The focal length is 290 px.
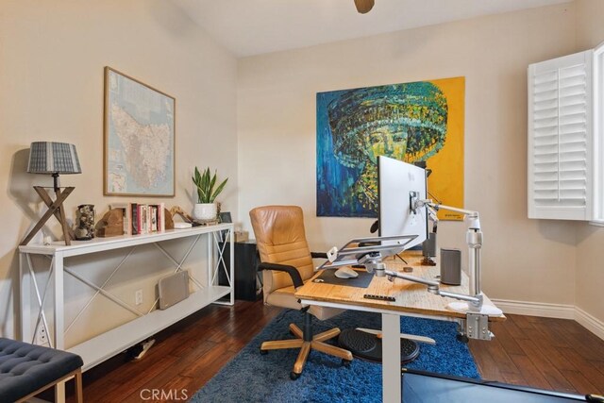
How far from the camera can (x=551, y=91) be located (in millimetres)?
2529

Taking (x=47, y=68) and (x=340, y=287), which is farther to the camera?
(x=47, y=68)

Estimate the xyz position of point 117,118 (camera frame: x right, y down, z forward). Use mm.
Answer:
(-1409, -634, 2182)

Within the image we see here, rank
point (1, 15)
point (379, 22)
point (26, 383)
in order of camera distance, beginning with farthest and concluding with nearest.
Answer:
point (379, 22) → point (1, 15) → point (26, 383)

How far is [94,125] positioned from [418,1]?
2.94 meters

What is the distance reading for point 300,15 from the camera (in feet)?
9.46

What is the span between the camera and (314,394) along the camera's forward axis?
5.38ft

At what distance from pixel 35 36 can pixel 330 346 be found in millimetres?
2663

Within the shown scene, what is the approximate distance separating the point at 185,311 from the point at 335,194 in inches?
75.8

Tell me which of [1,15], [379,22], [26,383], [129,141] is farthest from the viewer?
[379,22]

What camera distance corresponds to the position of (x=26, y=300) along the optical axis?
5.34ft

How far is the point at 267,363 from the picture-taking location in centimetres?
195

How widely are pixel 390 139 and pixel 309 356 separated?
2277 millimetres

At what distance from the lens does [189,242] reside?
2.94 m

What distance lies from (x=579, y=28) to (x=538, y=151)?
3.80ft

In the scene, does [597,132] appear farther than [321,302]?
Yes

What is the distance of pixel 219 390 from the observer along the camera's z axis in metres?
1.68

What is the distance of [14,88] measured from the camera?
5.24 feet

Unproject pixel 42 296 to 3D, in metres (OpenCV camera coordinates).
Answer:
(-1.55, 0.57, 1.71)

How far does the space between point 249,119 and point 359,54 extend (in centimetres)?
154

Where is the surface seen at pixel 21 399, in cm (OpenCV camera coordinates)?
(-102, 72, 104)

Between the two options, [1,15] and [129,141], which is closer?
[1,15]

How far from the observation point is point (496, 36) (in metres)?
2.84
